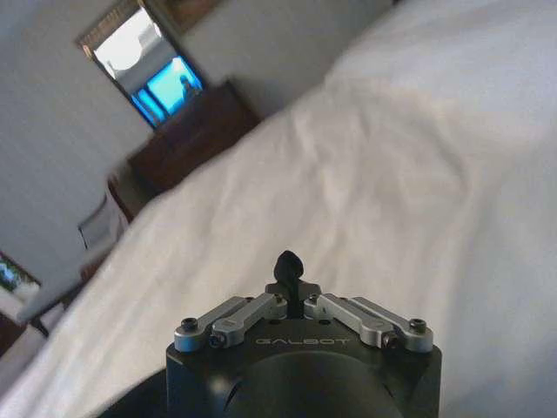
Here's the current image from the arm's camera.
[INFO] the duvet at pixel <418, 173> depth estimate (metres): 0.45
